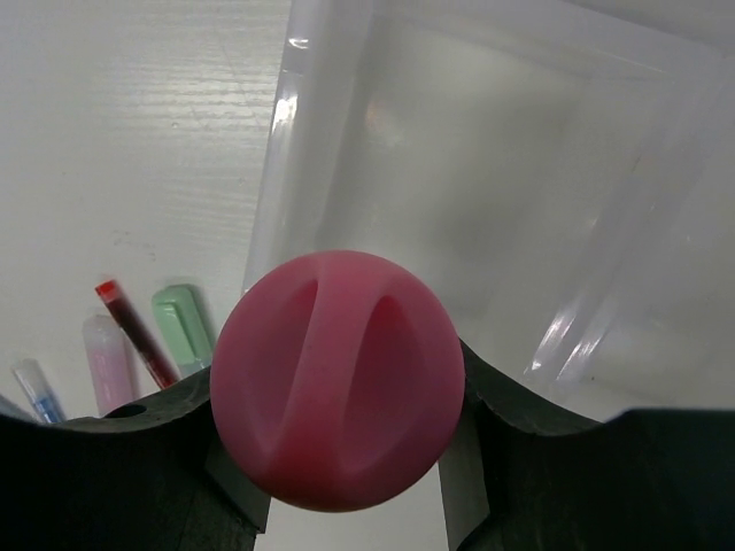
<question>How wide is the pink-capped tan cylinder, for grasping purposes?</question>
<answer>4.6 cm</answer>
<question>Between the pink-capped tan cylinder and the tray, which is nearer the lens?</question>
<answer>The pink-capped tan cylinder</answer>
